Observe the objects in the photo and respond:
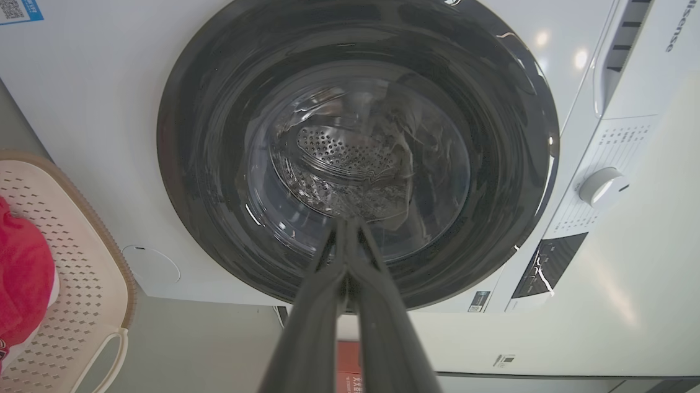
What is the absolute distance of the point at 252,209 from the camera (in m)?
0.438

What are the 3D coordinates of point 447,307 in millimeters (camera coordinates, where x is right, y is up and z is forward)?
(187, -213, 586)

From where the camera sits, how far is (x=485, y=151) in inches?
14.27

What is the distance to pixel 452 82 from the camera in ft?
1.030

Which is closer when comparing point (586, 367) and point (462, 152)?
point (462, 152)

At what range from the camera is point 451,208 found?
1.412 feet

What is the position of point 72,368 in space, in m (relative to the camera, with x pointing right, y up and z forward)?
(-0.365, -0.228, 0.390)

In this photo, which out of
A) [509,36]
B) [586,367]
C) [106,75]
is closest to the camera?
[509,36]

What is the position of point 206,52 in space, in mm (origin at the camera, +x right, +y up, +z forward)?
(-144, 145, 295)

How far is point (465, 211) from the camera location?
1.386ft

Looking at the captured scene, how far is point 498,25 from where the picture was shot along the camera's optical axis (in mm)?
263

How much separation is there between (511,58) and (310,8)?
19.5 centimetres

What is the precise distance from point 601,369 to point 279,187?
152.7cm

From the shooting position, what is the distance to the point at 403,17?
0.267 metres

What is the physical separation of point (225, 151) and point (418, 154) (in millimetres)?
250

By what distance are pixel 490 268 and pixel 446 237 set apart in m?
0.078

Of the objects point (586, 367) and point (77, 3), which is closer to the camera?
point (77, 3)

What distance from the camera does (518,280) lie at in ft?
1.748

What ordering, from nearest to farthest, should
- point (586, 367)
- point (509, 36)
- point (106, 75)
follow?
point (509, 36) → point (106, 75) → point (586, 367)

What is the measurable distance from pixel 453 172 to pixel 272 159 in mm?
244

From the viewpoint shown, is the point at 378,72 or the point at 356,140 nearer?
the point at 378,72

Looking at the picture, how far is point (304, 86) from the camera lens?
339 mm

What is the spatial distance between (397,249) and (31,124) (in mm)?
550
